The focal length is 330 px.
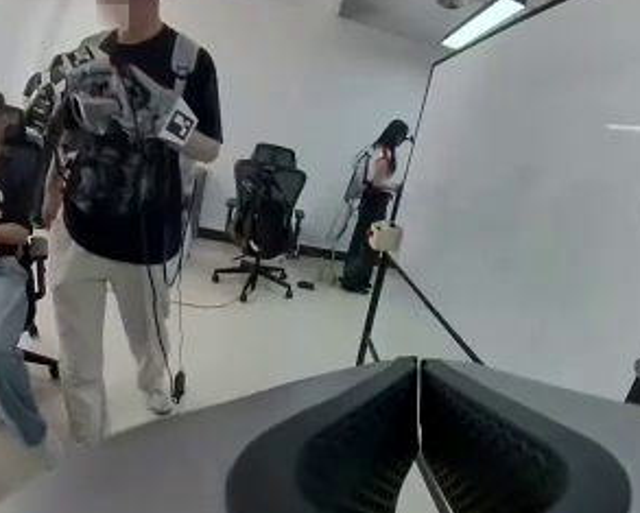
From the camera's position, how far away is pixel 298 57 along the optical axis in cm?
307.3

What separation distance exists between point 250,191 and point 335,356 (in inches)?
47.92

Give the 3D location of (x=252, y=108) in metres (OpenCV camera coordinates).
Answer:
(-0.745, -1.483, 3.224)

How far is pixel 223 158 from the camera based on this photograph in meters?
3.373

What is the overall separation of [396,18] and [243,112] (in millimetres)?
1889

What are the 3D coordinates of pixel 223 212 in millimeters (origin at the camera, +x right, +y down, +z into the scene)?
(-1024, -442, 3547)

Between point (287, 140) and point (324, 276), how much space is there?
144.2 centimetres

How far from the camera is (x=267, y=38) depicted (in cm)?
300.1

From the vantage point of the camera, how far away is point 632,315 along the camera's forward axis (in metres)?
0.305

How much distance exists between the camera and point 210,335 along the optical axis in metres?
2.041

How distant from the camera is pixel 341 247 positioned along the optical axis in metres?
3.689

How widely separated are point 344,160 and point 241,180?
1471mm

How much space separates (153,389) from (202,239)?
94.19 inches

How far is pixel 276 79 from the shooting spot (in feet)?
10.305

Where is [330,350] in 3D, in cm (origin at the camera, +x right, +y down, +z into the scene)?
(5.6, 59.3, 210.3)

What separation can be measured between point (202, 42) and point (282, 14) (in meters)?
0.879

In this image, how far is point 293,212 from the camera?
8.442 ft

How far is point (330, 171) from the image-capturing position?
135.48 inches
